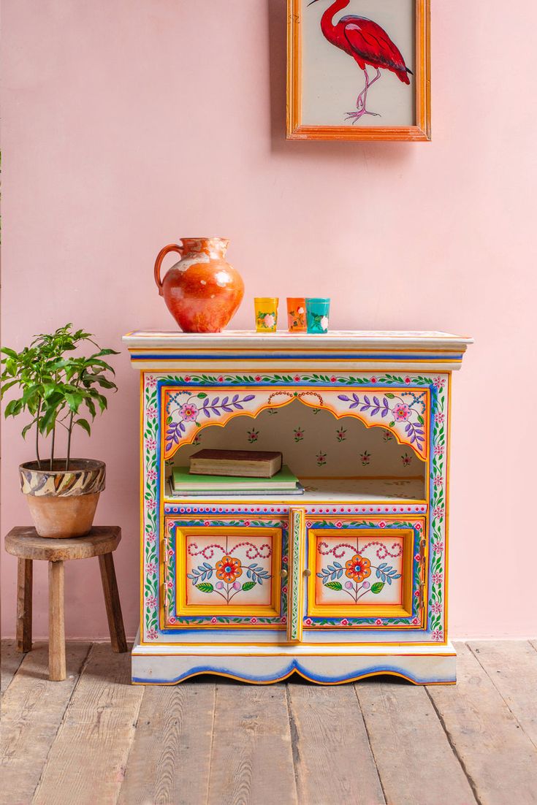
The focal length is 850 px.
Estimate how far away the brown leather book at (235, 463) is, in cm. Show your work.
Edge pixels: (189, 462), (282, 465)
Actual size ~ 26.8 cm
Size in pixels = sqrt((282 - 189)**2 + (465 - 462)**2) = 93 px
Depth = focal length * actual size / size in pixels = 850 * 26.8 / 93 = 244.9 cm
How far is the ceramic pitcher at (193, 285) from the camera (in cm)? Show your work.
Edge pixels: (199, 237), (199, 333)
Actual size ~ 27.0 cm
Size in pixels = 333 - 237 = 96 px
Depth = focal length * actual size / size in pixels = 850 * 27.0 / 96 = 239.1 cm
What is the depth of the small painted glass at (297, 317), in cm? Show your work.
Edge pixels: (295, 297), (297, 333)
Actual size ~ 10.4 cm
Size in pixels = sqrt((297 - 295)**2 + (333 - 297)**2) = 36 px
Depth = focal length * actual size / size in pixels = 850 * 10.4 / 36 = 245.6 cm
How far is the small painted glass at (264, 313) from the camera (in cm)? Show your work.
Edge pixels: (266, 297), (266, 332)
Actual size ~ 10.3 cm
Size in pixels = 332 - 297 = 35 px
Depth = focal length * actual size / size in pixels = 850 * 10.3 / 35 = 250.1 cm
